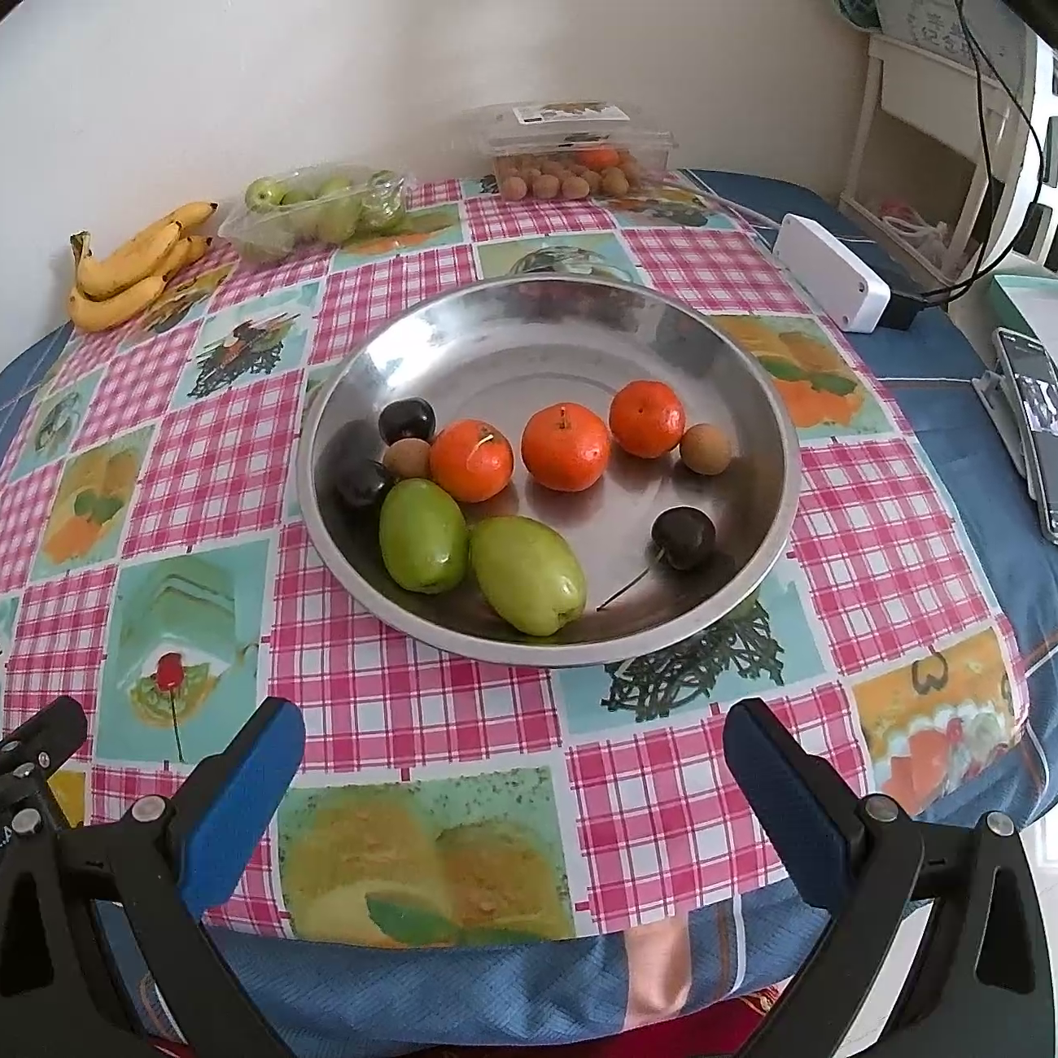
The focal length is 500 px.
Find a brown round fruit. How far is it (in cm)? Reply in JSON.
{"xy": [705, 446], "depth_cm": 21.4}
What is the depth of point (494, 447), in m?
0.21
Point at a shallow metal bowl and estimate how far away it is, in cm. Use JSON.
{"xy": [496, 351], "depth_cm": 27.8}
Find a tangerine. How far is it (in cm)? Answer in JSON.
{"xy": [564, 439], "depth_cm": 20.5}
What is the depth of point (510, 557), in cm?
18.1
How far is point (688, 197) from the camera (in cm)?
38.6
